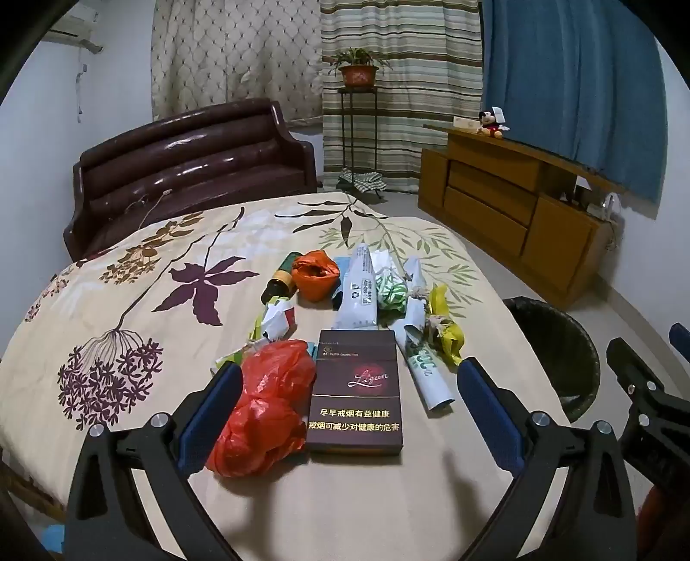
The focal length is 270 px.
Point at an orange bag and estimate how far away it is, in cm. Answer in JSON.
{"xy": [315, 271], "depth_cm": 24.2}
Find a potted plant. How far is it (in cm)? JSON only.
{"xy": [355, 63], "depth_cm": 139.2}
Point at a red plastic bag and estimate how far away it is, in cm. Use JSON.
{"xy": [264, 429], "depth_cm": 11.6}
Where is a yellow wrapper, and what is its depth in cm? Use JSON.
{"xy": [451, 335], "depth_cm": 18.2}
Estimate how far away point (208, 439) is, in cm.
6.9
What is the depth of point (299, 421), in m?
0.136
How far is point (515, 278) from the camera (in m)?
1.255
